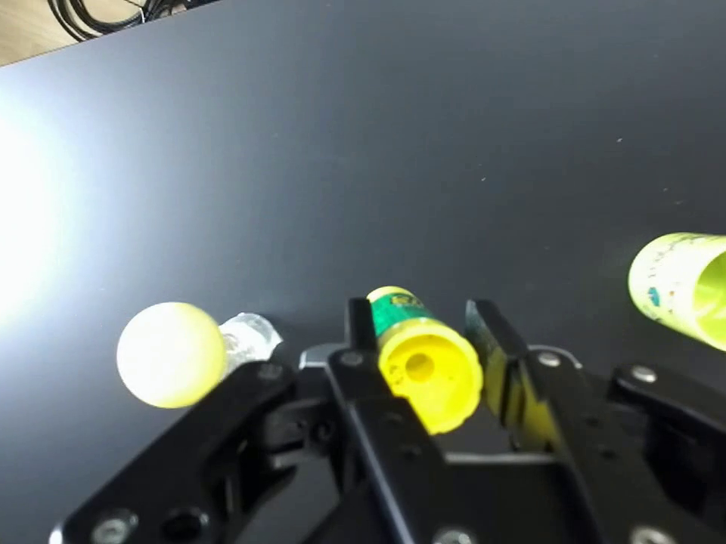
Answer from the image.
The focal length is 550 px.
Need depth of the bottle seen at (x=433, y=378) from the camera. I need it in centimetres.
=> 16.3
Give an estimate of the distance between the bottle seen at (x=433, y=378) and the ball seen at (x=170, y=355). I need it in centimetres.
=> 24.6
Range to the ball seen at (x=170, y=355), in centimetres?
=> 35.8
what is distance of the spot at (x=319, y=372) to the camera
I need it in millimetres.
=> 130
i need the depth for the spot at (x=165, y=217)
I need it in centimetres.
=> 51.8
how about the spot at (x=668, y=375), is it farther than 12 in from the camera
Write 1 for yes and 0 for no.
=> 0
